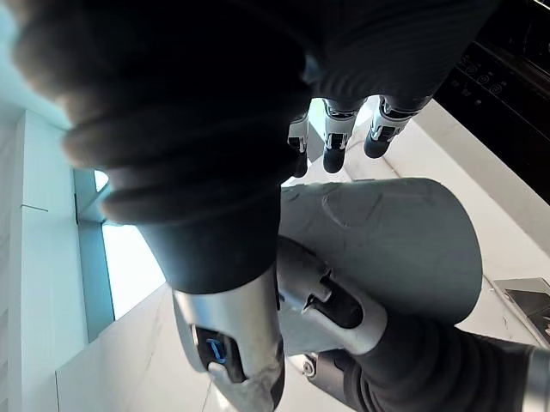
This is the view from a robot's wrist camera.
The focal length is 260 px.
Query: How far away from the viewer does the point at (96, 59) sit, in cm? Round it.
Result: Depth: 4 cm.
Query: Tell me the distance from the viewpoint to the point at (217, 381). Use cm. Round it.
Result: Close to 7 cm.
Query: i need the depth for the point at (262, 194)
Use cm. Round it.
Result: The camera is 6 cm from the point at (262, 194).
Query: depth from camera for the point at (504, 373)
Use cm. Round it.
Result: I'd say 11 cm.
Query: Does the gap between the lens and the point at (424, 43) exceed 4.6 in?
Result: No
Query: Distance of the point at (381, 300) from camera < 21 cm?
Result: Yes
